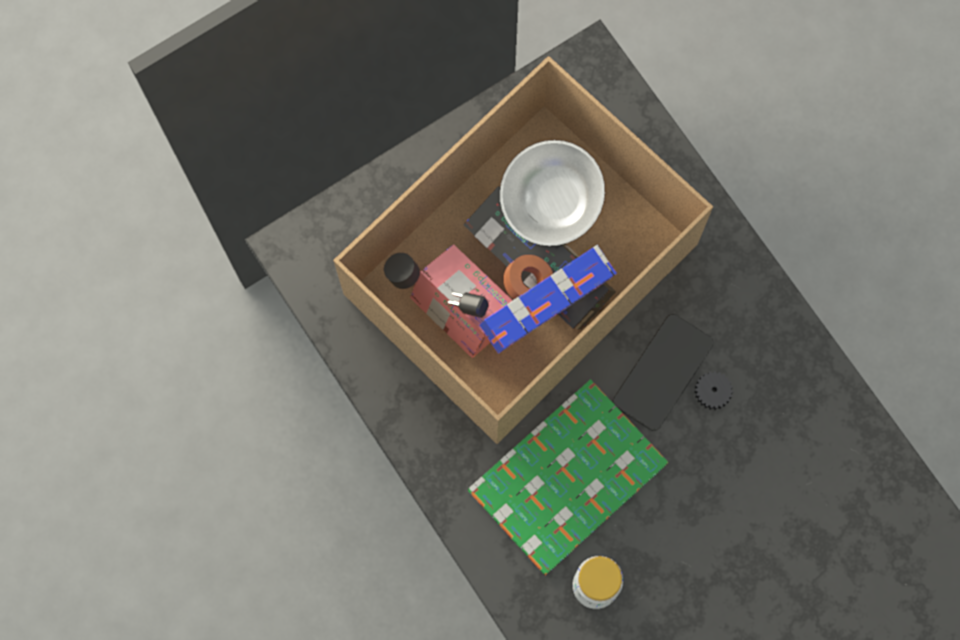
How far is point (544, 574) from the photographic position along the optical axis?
91.17 inches

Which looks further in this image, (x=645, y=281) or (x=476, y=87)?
(x=476, y=87)

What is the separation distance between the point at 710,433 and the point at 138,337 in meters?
1.384

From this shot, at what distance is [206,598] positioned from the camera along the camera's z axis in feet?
10.571

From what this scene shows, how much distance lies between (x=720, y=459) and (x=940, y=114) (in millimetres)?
1379

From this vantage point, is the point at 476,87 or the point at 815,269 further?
the point at 815,269

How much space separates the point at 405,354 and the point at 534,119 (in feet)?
1.273

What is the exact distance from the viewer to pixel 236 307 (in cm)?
335.8

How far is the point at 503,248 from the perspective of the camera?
2.354 m

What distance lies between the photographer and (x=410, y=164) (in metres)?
2.463

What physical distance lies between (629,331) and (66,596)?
1.368m

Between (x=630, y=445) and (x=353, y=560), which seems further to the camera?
(x=353, y=560)

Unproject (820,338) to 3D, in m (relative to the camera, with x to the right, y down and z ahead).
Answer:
(0.471, 0.026, 2.399)

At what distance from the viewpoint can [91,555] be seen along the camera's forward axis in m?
3.242

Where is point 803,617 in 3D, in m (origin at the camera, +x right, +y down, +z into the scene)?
(0.430, 0.395, 2.306)

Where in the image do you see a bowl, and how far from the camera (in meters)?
(552, 193), 2.349 meters

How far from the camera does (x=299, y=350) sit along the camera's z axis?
131.39 inches

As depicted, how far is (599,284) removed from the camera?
7.484 feet

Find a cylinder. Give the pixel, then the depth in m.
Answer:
[401, 270], 2.311 m
